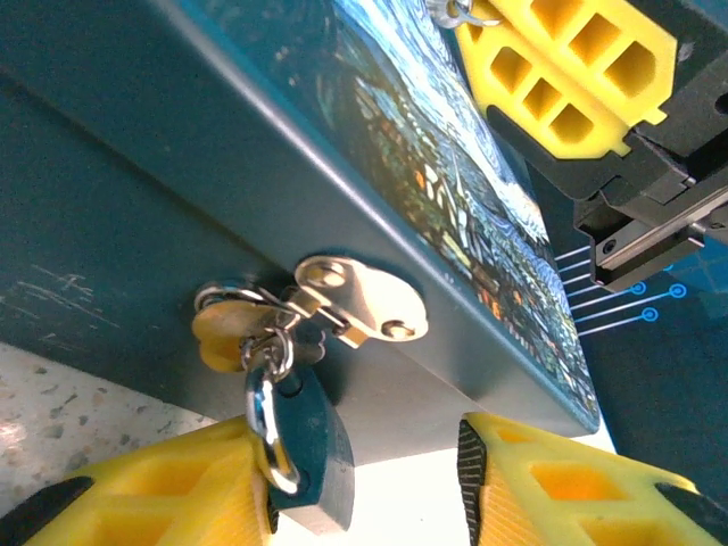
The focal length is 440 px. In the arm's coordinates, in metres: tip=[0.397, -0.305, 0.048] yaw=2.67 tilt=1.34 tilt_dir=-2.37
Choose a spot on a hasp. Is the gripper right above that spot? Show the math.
Hasp: pixel (362, 298)
Spot straight below the gripper: (369, 435)
Offset right in the image ≈ -0.038 m
Offset up in the image ≈ 0.002 m
Image right, in the arm's axes = (cos(yaw), sin(yaw)) = (cos(2.67), sin(2.67)) = (-0.891, 0.454)
Image up, in the arm's axes = (-sin(yaw), cos(yaw)) = (-0.454, -0.891)
Move = offset right × image right + offset up × image up = -0.038 × (-0.891, 0.454) + 0.002 × (-0.454, -0.891) = (0.033, -0.019) m
New position = tip + move = (0.397, -0.305) + (0.033, -0.019) = (0.430, -0.324) m
Distance to move = √(0.033² + (-0.019)²) = 0.038 m
Lined up (within 0.02 m)? 0.038 ≥ 0.02, so no
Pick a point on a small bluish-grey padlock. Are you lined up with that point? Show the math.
Small bluish-grey padlock: pixel (305, 455)
Spot straight below the gripper: (369, 435)
Offset right in the image ≈ -0.019 m
Offset up in the image ≈ -0.009 m
Image right, in the arm's axes = (cos(yaw), sin(yaw)) = (cos(2.67), sin(2.67)) = (-0.891, 0.454)
Image up, in the arm's axes = (-sin(yaw), cos(yaw)) = (-0.454, -0.891)
Move = offset right × image right + offset up × image up = -0.019 × (-0.891, 0.454) + (-0.009) × (-0.454, -0.891) = (0.021, -0.001) m
New position = tip + move = (0.397, -0.305) + (0.021, -0.001) = (0.418, -0.306) m
Distance to move = √(0.021² + (-0.001)²) = 0.021 m
Lined up (within 0.02 m)? 0.021 ≥ 0.02, so no
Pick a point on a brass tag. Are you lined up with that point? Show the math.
Brass tag: pixel (222, 330)
Spot straight below the gripper: (369, 435)
Offset right in the image ≈ -0.042 m
Offset up in the image ≈ 0.003 m
Image right, in the arm's axes = (cos(yaw), sin(yaw)) = (cos(2.67), sin(2.67)) = (-0.891, 0.454)
Image up, in the arm's axes = (-sin(yaw), cos(yaw)) = (-0.454, -0.891)
Move = offset right × image right + offset up × image up = -0.042 × (-0.891, 0.454) + 0.003 × (-0.454, -0.891) = (0.036, -0.022) m
New position = tip + move = (0.397, -0.305) + (0.036, -0.022) = (0.433, -0.327) m
Distance to move = √(0.036² + (-0.022)²) = 0.042 m
Lined up (within 0.02 m)? 0.042 ≥ 0.02, so no
